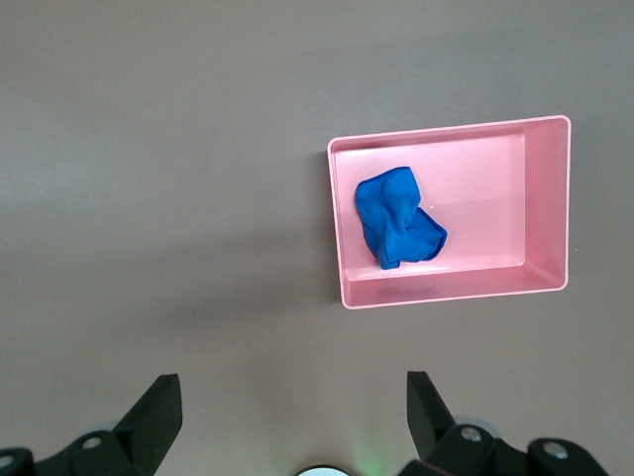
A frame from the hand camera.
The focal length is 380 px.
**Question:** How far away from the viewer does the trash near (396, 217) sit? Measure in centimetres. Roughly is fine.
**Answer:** 56 centimetres from the camera.

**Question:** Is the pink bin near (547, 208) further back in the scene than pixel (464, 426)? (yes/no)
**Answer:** yes

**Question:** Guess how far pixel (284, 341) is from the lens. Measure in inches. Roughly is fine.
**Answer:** It's 26 inches away.

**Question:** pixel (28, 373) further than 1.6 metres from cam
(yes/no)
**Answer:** no

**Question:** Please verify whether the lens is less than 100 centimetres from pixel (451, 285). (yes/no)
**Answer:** yes

